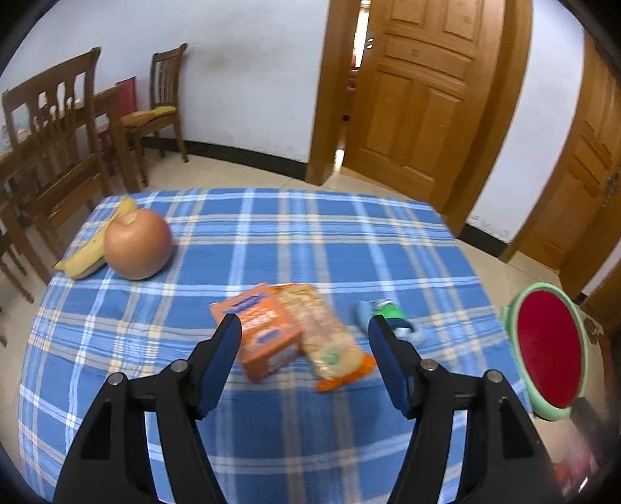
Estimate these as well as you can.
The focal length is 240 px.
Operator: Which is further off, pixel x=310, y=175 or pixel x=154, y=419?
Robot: pixel x=310, y=175
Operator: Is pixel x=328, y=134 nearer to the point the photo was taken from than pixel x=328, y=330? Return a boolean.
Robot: false
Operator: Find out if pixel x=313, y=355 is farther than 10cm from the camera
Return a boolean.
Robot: true
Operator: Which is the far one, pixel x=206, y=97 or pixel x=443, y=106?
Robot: pixel x=206, y=97
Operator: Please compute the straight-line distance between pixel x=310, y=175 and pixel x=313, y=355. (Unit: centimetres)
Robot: approx. 136.5cm
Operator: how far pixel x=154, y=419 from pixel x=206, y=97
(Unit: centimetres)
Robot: approx. 172.1cm
